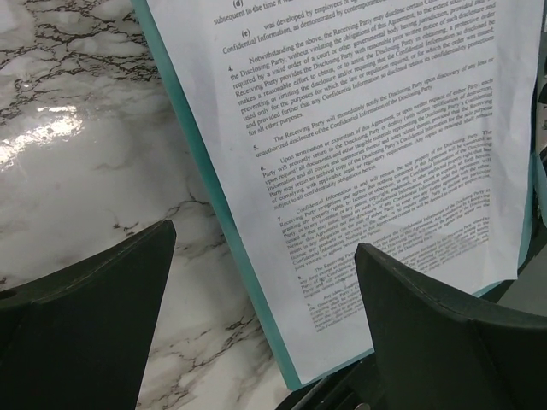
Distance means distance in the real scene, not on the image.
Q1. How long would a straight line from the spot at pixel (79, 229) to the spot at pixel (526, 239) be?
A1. 34.4 centimeters

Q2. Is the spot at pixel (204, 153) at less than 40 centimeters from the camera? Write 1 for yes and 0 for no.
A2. 1

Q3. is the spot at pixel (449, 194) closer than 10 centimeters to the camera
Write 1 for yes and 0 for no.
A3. 0

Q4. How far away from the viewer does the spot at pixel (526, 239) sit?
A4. 28.2 centimeters

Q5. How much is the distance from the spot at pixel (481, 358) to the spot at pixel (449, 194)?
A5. 20.3 centimeters

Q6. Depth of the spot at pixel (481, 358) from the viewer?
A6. 6.1 centimeters

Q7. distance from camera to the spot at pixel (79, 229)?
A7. 20.5 centimeters

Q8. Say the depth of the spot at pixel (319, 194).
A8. 20.7 centimeters

